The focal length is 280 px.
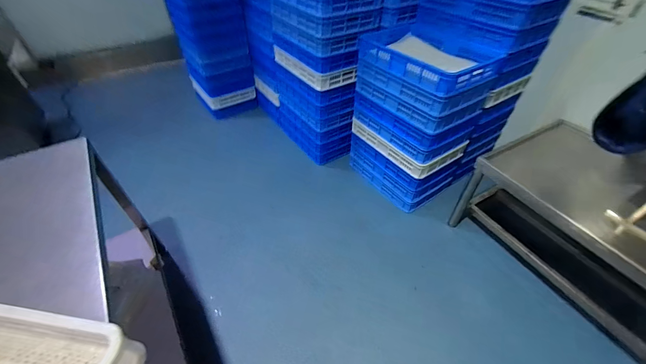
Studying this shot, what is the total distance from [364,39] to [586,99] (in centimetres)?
119.4

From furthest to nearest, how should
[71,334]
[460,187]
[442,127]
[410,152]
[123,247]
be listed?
[460,187] → [410,152] → [442,127] → [123,247] → [71,334]

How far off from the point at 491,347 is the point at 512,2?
5.081 ft

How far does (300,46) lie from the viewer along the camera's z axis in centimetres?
157.7

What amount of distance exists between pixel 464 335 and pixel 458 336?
0.110ft

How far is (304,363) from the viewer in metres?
1.143

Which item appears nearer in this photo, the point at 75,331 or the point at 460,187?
the point at 75,331

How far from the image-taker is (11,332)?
501mm

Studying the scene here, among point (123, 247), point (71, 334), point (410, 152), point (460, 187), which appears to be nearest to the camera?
point (71, 334)

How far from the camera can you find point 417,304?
1329 millimetres

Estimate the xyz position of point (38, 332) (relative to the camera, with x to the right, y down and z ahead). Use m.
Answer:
(-0.516, 0.273, 0.503)

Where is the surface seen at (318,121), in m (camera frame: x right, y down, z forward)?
(-0.028, -0.379, 1.735)

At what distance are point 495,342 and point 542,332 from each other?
217mm

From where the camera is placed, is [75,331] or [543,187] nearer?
[75,331]

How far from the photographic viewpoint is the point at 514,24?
1.229 m

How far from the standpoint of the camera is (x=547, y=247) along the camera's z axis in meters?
1.477

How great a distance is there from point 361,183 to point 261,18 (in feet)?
4.236

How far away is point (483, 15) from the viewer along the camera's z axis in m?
1.312

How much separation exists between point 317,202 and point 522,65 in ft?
4.477

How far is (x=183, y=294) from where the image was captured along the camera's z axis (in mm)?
1211

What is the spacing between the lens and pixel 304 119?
1885 mm

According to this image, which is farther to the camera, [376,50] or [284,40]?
[284,40]

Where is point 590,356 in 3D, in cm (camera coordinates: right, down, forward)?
(113.6, 74.2, 118.1)
